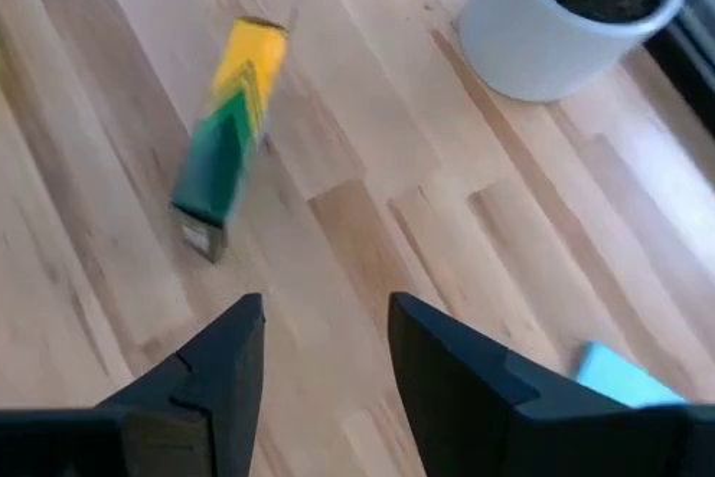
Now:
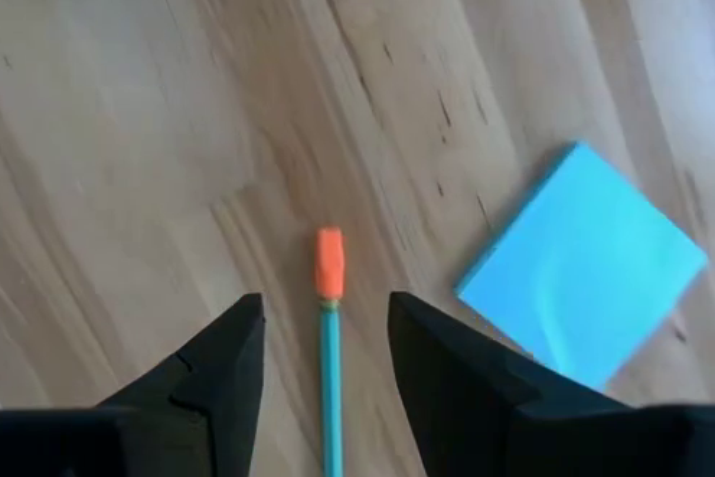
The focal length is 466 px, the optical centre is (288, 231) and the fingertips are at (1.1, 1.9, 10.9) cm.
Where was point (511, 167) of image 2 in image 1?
[556, 361]
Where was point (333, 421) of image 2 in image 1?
out of view
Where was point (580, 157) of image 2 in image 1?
[600, 353]
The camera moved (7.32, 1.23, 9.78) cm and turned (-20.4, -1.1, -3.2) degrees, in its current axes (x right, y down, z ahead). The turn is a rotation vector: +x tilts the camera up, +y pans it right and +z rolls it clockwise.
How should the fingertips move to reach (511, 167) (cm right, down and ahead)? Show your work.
In image 1: (556, 361)
Lens distortion: small
Without the rotation = (556, 361) rotated by (20.4, 1.1, 3.2) degrees = (554, 207)
Shift in x = 554 - 511 = 43 px
Pixels from centre = 554 - 288 = 266 px
Depth = (focal length * move right - pixels from centre * move ahead) / shift = (466 * 7.32 - 266 * 9.78) / 43 = (3411.12 - 2601.48) / 43 = 809.64 / 43 = 18.8 cm
Right of the camera = (x - centre x) * depth / focal length = (511 - 288) * 18.8 / 466 = 9.0 cm
Down from the camera = (y - centre y) * depth / focal length = (167 - 231) * 18.8 / 466 = -2.6 cm
Offset = (right, down, depth) - fingertips = (9.0, -2.6, 18.8) - (1.1, 1.9, 10.9) = (7.9, -4.5, 7.9) cm
Would the fingertips close on that exact spot? no
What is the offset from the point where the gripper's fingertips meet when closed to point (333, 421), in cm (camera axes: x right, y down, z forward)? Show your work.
In image 1: out of view, so can't triangulate
Depth ~ 18.9 cm
Right of the camera = (x - centre x) * depth / focal length = (333 - 288) * 18.9 / 466 = 1.8 cm
Down from the camera = (y - centre y) * depth / focal length = (421 - 231) * 18.9 / 466 = 7.7 cm
Offset = (right, down, depth) - fingertips = (1.8, 7.7, 18.9) - (1.1, 1.9, 10.9) = (0.7, 5.8, 8.0) cm
Would the fingertips close on that exact spot? no
